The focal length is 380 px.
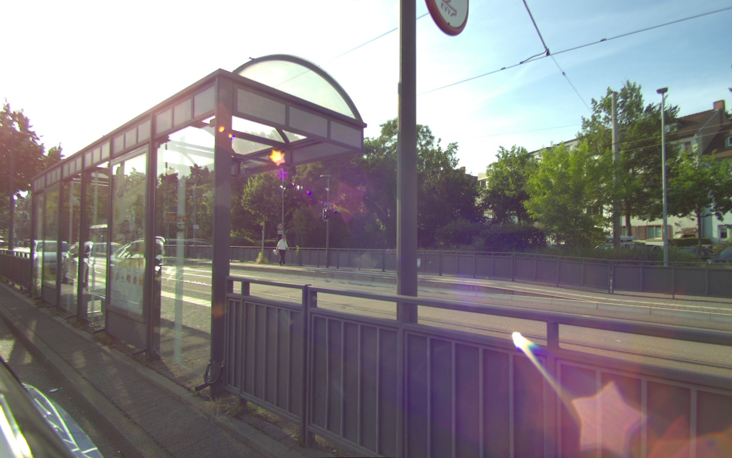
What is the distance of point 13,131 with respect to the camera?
1403cm

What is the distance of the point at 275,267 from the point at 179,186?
16849mm

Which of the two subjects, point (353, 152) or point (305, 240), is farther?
point (305, 240)

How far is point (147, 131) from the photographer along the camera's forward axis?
13.1ft

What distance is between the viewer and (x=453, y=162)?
41848 millimetres

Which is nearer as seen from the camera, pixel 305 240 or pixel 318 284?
pixel 318 284

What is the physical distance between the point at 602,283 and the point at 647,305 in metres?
2.99

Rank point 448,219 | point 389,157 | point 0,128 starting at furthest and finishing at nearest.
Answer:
point 448,219 > point 0,128 > point 389,157

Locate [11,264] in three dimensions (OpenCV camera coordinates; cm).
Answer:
(-948, 97, 1033)

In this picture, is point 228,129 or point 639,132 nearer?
point 228,129

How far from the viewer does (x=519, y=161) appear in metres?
31.4

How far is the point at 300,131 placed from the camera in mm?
3678

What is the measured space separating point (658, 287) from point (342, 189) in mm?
20555

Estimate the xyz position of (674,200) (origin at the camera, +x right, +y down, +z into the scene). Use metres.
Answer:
(16.59, -1.40, 20.06)

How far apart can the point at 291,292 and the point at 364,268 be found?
5.98 m

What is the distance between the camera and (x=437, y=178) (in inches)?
1357

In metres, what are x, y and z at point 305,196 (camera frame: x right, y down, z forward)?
(-6.35, -3.56, 44.39)

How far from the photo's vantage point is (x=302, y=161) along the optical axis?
5.09 metres

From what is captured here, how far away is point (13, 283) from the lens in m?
9.98

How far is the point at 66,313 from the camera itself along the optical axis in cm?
656

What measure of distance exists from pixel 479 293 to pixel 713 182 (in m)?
17.4

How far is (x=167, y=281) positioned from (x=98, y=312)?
9001 millimetres

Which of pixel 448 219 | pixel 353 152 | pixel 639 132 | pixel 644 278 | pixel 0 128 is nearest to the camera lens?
pixel 353 152
